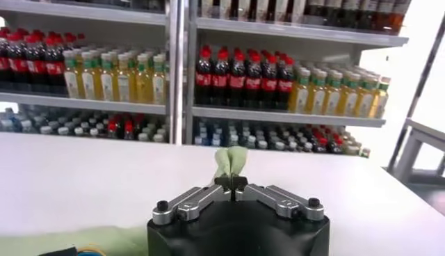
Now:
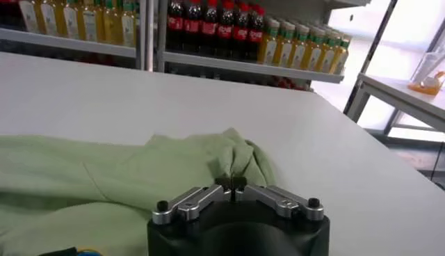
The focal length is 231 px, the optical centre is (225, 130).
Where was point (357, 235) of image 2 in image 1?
out of view
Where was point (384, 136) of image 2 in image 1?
[437, 176]
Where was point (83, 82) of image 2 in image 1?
[110, 168]
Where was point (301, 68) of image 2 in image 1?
[337, 114]
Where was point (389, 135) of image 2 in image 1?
[442, 175]
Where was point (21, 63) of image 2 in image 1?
[53, 147]
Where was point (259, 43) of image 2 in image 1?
[289, 92]
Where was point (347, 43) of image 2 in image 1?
[386, 85]
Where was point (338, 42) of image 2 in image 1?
[376, 84]
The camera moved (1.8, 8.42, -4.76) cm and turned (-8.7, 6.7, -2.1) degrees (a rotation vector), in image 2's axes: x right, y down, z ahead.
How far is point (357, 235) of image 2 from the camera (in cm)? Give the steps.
In image 1: out of view, so can't triangulate
Estimated depth ≈ 21.1 cm
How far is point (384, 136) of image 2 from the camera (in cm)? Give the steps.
In image 1: (437, 176)
Lens distortion: small
Without the rotation = (437, 176) rotated by (8.7, -6.7, 2.1) degrees = (388, 144)
Disparity in y = 144 − 136 = 8 px, too small to triangulate
Estimated depth ≈ 224.0 cm
